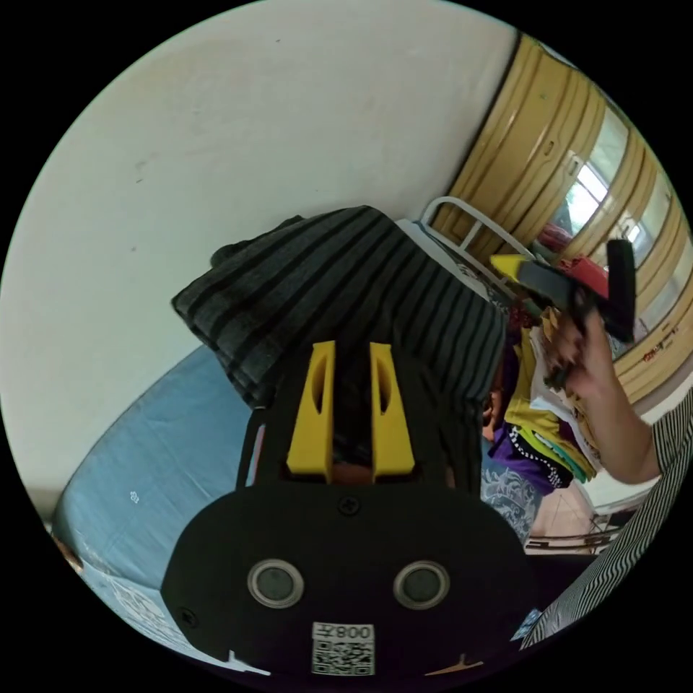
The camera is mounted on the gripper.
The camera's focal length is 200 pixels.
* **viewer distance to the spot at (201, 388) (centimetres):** 44.4
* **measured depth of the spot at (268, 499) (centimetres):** 4.7
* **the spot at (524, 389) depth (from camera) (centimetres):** 40.5
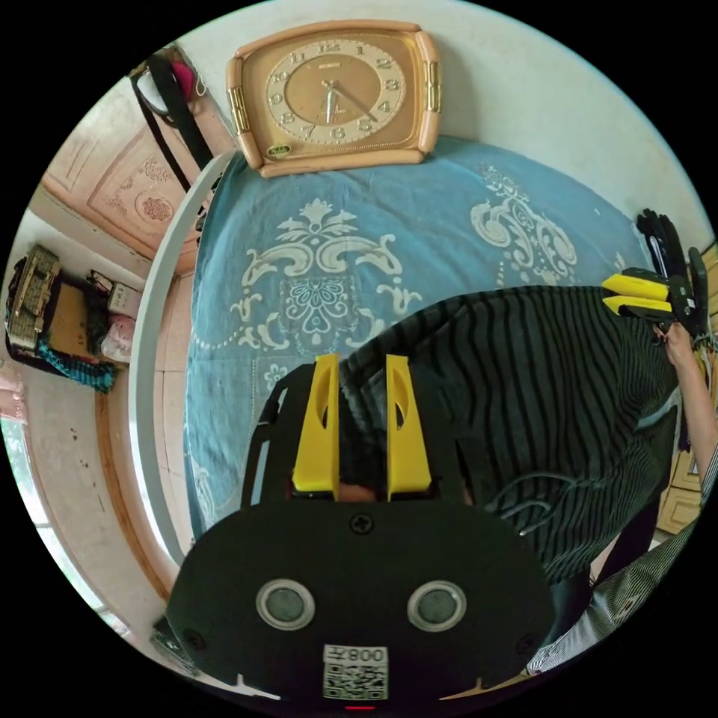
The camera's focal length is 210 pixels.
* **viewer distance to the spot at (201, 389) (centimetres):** 27.9
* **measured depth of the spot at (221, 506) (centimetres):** 25.1
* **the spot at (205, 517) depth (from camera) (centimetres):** 24.8
